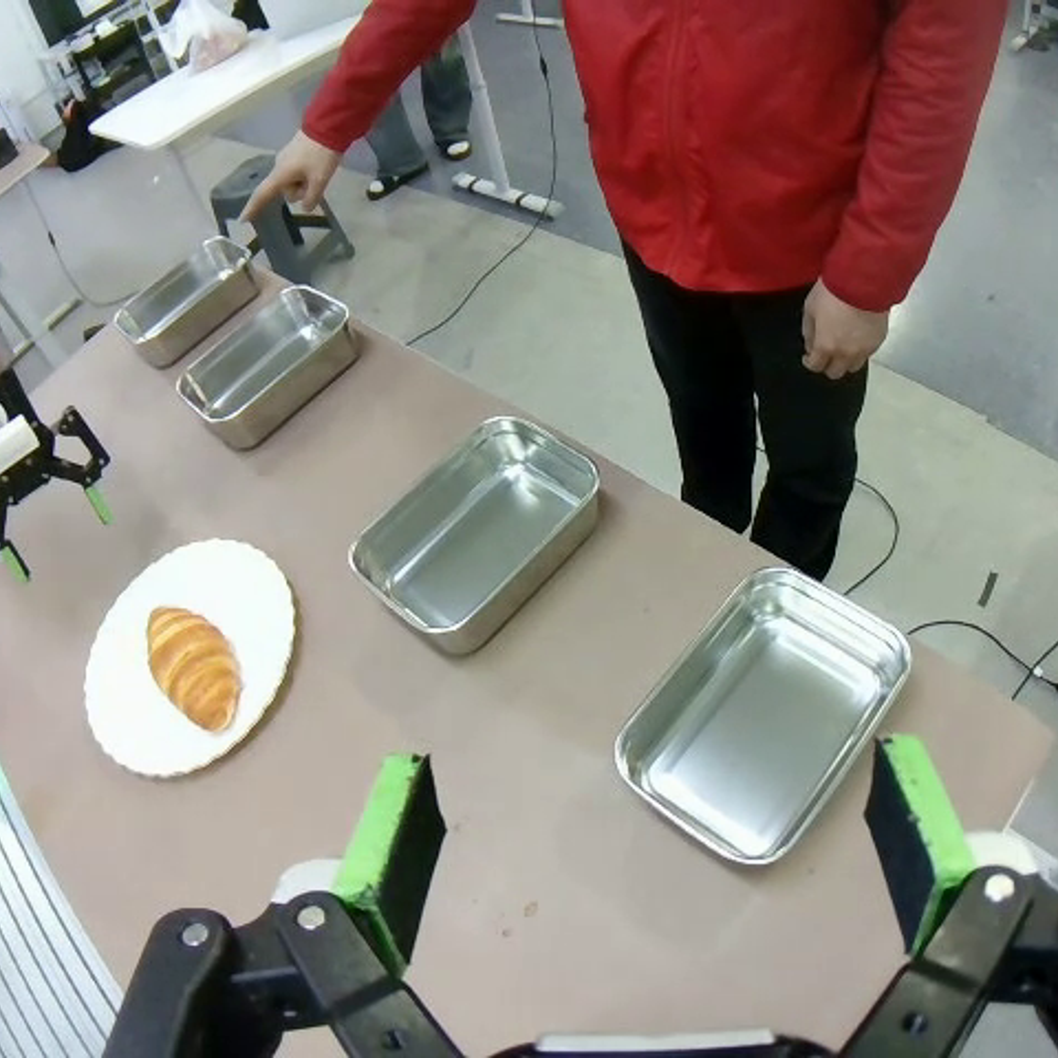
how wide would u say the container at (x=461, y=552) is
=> about 0.188 m
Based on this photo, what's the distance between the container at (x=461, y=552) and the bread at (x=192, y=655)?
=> about 0.237 m
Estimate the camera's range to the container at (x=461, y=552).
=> about 0.643 m
